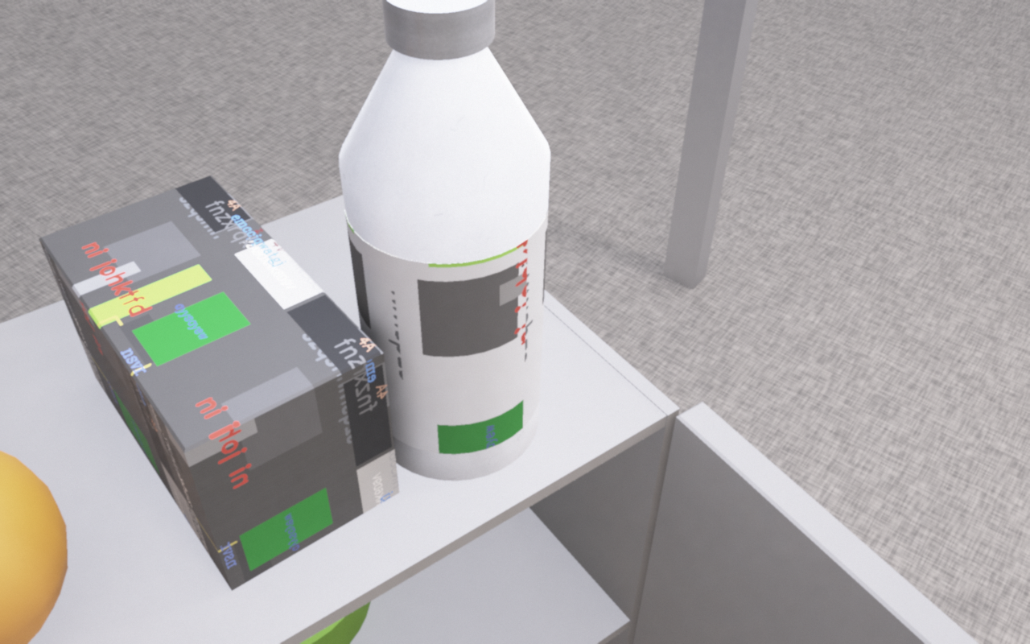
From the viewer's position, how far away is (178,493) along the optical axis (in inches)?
12.39

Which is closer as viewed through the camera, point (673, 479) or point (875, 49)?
point (673, 479)

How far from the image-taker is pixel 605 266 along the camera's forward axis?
7.581ft

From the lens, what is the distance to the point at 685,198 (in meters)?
2.112

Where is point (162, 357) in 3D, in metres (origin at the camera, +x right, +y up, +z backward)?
(-0.106, -0.011, -0.287)

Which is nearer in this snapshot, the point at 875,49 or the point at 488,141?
the point at 488,141

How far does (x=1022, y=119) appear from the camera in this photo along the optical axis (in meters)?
2.845

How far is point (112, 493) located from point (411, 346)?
0.418ft

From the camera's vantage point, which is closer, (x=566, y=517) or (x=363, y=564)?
(x=363, y=564)

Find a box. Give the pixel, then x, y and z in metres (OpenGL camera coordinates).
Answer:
(229, 373), at (-0.085, -0.015, -0.283)

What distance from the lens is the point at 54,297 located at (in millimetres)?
2204

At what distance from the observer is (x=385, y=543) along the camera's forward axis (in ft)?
1.060

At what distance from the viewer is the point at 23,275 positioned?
2.260m

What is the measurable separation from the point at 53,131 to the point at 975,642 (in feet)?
9.550

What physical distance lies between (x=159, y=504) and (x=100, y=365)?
5.4cm

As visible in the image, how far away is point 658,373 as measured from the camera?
80.55 inches

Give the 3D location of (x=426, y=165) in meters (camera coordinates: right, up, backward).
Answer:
(-0.024, 0.043, -0.260)

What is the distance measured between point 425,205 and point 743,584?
0.687 ft
